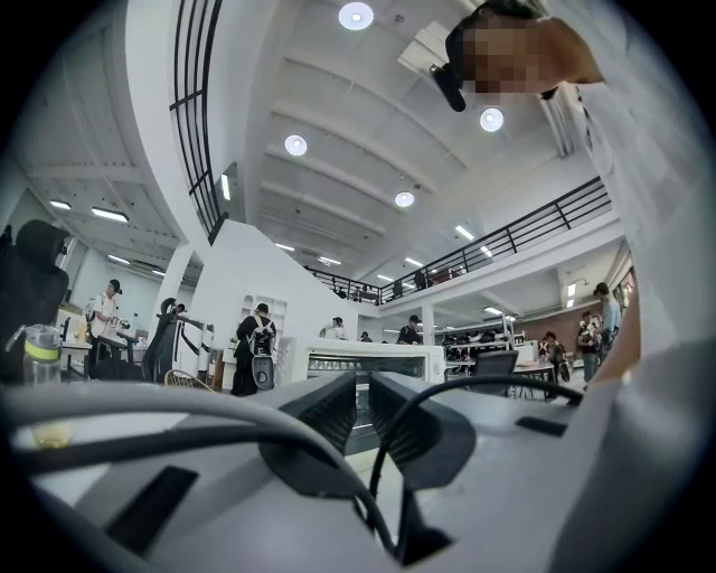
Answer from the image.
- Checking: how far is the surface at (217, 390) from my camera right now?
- Its depth is about 2.09 m.
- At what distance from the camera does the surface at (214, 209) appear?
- It's 3.29 m away.
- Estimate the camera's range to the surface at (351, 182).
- I'd say 5.21 m.
